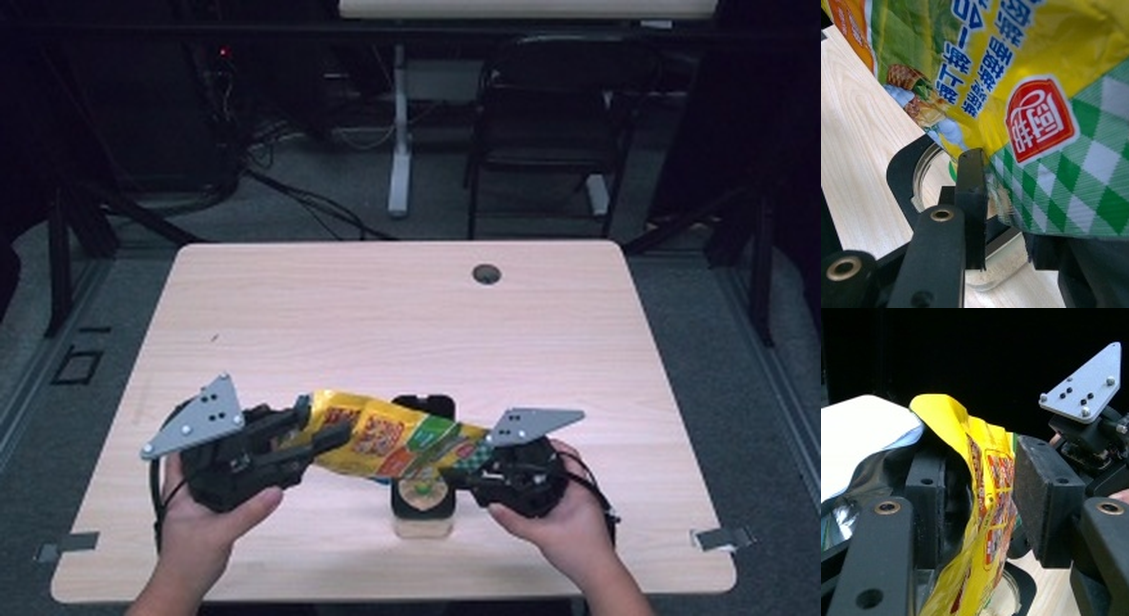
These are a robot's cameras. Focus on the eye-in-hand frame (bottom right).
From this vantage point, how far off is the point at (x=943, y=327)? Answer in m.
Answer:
1.139 metres.
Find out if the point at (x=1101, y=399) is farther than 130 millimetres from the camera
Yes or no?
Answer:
yes
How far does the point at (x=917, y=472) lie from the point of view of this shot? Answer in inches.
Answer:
Somewhere near 3.4 inches.
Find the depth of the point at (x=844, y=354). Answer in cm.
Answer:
That's 143.2 centimetres.
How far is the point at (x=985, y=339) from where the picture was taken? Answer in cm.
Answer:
It's 105.4 centimetres away.
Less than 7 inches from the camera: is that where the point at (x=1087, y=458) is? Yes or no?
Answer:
no
